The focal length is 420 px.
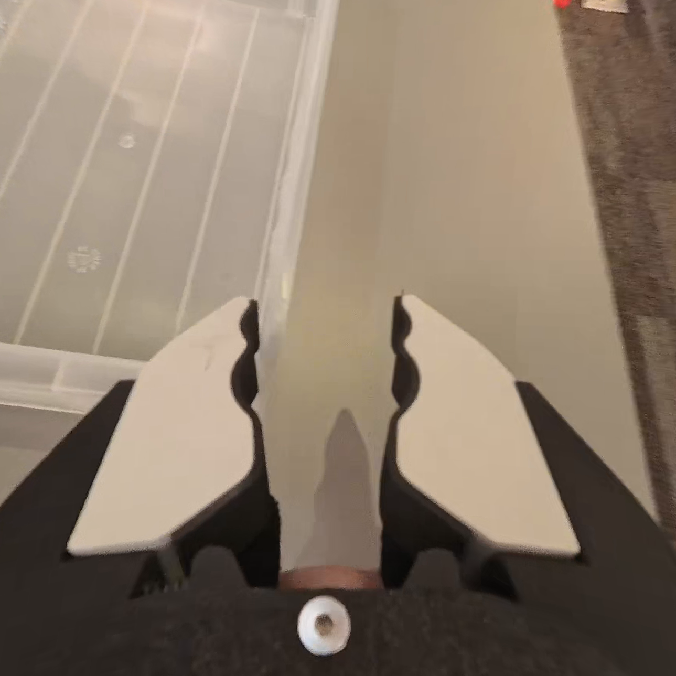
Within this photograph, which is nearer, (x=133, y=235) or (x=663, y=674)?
(x=663, y=674)

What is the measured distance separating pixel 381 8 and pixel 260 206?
19.1 centimetres

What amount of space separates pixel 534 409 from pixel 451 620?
4.8 cm

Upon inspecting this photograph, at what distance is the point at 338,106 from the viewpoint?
10.45 inches

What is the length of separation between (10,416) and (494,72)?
35.2cm

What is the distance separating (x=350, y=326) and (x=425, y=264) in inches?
2.29

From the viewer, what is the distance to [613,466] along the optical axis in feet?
0.703

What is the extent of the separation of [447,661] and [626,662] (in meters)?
0.022

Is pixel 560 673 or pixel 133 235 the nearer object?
pixel 560 673

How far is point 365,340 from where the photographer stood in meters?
0.218

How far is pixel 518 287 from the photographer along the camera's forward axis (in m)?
0.241

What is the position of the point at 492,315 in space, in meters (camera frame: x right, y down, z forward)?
(0.085, -0.013, 0.233)

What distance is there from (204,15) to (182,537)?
329 mm

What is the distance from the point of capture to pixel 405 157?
0.259 metres

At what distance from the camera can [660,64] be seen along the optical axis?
1.372 m

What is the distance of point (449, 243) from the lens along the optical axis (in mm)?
244

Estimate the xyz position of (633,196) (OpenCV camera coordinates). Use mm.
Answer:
(818, -398, 1180)

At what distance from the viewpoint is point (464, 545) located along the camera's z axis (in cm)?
6.5

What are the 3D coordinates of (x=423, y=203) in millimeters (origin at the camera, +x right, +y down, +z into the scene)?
(51, -81, 250)

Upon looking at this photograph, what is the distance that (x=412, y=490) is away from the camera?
7.0 cm
